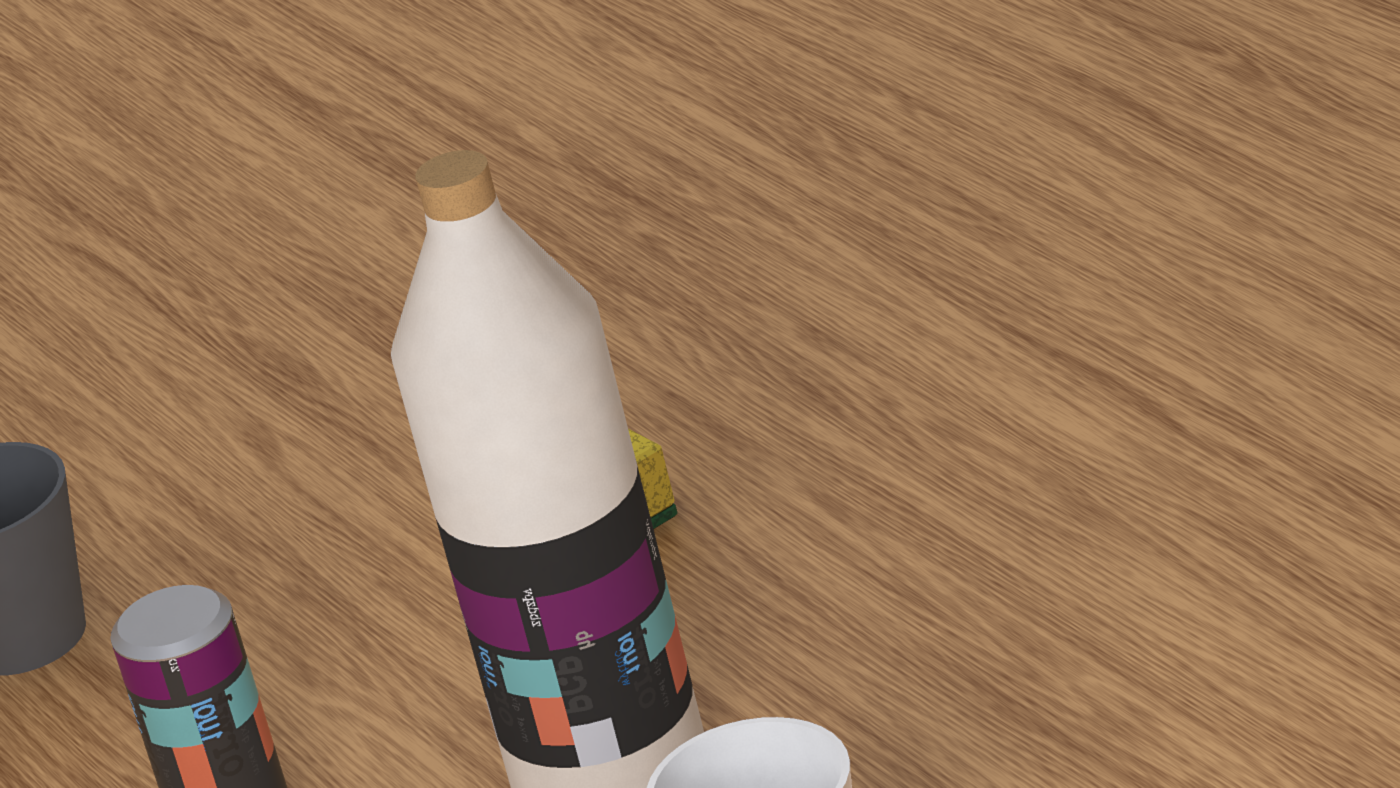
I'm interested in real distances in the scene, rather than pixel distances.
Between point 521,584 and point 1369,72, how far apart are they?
27.72 inches

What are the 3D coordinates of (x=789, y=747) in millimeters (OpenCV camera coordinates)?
(36, 142, 1915)

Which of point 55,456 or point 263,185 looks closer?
point 55,456

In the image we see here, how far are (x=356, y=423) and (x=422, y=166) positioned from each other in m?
0.474

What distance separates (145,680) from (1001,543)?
0.414 metres

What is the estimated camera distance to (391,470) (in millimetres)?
2347

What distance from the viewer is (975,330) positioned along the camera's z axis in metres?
2.347

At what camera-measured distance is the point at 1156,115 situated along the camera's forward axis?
2494 mm

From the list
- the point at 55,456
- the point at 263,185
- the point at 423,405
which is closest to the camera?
the point at 423,405

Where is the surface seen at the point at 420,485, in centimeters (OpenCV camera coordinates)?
(-13.7, 4.5, 232.9)

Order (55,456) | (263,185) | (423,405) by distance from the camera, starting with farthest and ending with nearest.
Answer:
(263,185) → (55,456) → (423,405)

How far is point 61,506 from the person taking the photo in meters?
2.233

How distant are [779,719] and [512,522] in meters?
0.144

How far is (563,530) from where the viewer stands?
1.969 metres

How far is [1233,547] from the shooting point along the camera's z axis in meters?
2.141

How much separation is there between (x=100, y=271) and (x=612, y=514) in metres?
0.681

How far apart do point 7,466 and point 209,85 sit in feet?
1.715

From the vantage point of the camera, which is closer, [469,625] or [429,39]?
[469,625]

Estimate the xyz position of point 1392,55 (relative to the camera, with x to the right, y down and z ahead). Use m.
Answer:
(0.363, -0.178, 2.497)

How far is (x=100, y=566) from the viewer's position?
232.6 centimetres

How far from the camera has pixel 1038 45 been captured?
101.85 inches

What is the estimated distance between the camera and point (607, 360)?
1969 mm

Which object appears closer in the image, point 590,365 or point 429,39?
point 590,365
